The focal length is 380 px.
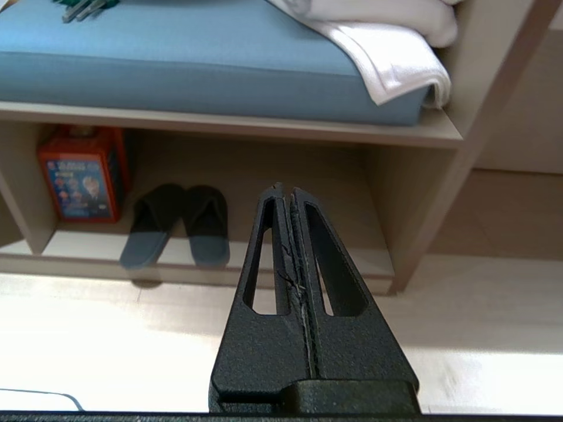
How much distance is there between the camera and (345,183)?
1.060 meters

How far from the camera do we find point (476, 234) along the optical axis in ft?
3.529

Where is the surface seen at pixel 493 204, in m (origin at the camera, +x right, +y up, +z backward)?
(0.633, 0.021, -1.169)

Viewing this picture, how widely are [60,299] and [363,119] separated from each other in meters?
0.726

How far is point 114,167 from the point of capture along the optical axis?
840 mm

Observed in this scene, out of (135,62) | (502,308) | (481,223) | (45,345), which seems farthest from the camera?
(481,223)

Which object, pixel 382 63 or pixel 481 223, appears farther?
pixel 481 223

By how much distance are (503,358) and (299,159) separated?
2.255 ft

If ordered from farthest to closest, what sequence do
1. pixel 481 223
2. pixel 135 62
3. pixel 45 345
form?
pixel 481 223 > pixel 45 345 > pixel 135 62

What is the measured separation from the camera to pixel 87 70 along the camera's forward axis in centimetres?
54.4

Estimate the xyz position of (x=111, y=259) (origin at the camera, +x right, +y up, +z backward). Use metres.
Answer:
(-0.371, -0.105, -0.803)

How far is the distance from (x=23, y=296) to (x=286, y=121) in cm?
68.6

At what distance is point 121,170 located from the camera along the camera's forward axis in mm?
894

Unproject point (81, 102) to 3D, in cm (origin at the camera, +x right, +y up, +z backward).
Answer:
(-31.5, 17.1, -57.4)

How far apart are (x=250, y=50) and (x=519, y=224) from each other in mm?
952

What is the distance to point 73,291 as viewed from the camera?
2.671 ft

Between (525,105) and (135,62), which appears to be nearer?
(135,62)

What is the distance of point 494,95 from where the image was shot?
1.845ft

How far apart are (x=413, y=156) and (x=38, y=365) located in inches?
33.28

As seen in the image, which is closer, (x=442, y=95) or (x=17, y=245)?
(x=442, y=95)

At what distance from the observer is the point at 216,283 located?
86.1 cm

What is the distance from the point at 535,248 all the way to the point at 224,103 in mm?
947

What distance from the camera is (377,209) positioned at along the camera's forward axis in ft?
3.211
